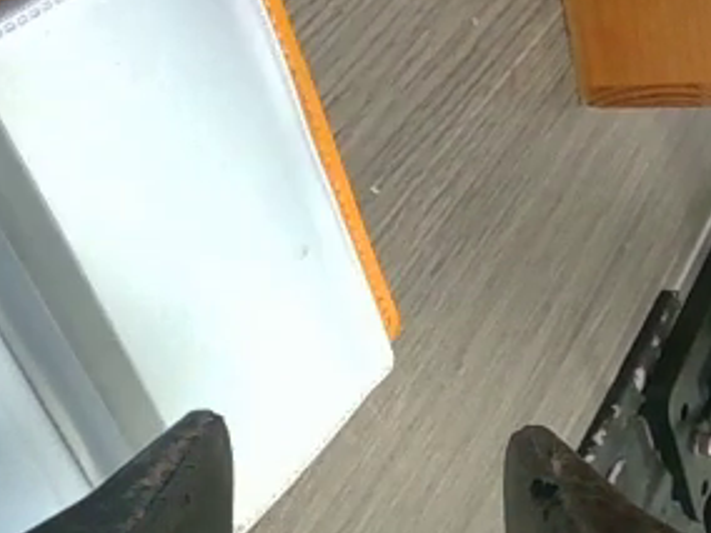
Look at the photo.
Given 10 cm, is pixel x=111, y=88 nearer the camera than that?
No.
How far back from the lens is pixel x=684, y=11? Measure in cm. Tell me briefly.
Roughly 27.9 cm.
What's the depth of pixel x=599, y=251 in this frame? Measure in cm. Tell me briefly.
Somewhere near 32.8 cm.
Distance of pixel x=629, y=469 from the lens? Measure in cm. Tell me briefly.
Somewhere near 35.7 cm.
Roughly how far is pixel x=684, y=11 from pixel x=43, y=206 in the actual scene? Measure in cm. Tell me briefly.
That's roughly 18.9 cm.
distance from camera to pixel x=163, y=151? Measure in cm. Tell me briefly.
16.7 cm.
